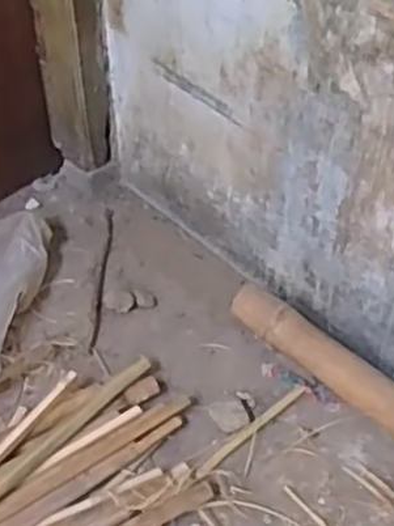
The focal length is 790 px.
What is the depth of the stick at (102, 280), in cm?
132.4
